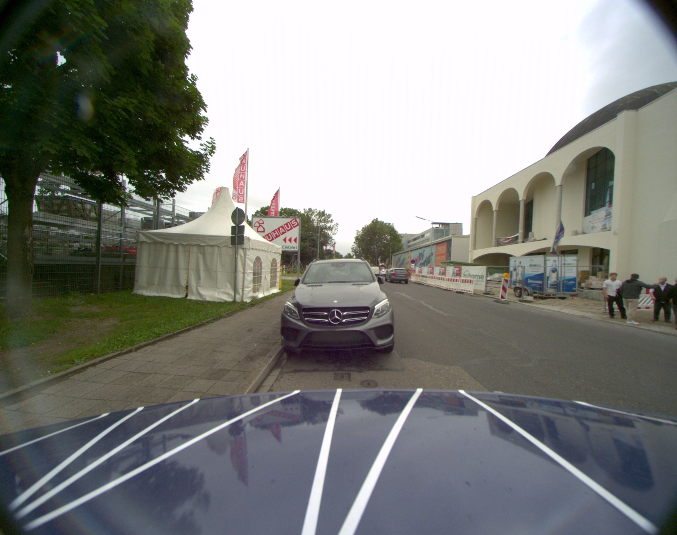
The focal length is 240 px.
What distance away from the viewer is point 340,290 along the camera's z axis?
468cm

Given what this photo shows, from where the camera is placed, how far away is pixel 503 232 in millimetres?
31889

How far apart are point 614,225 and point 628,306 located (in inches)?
419

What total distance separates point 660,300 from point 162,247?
17635 mm

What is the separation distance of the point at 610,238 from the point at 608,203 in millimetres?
3489

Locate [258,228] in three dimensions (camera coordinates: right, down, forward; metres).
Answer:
(-6.93, -3.56, 20.21)

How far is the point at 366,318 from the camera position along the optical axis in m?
3.57

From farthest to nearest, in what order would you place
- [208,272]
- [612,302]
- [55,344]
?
[612,302]
[208,272]
[55,344]

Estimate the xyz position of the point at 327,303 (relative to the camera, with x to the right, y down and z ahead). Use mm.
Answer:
(-199, 542, 3831)

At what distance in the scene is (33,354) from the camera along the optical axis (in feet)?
12.2

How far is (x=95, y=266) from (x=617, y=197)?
26.9m

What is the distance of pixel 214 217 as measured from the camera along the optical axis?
9.53 meters

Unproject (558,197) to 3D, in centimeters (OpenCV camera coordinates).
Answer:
(1781, -590, 1934)

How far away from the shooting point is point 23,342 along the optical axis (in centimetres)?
399

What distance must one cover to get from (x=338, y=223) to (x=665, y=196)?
6113cm

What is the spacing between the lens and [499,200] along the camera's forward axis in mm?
27185

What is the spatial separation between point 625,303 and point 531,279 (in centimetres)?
607

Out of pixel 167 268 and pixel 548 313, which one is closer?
pixel 167 268

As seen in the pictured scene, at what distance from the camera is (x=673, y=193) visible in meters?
12.9

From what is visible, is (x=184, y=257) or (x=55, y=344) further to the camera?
(x=184, y=257)

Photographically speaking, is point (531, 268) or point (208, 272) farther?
point (531, 268)

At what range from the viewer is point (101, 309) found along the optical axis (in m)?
6.76

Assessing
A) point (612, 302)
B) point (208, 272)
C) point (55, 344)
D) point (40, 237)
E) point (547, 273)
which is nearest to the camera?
point (55, 344)
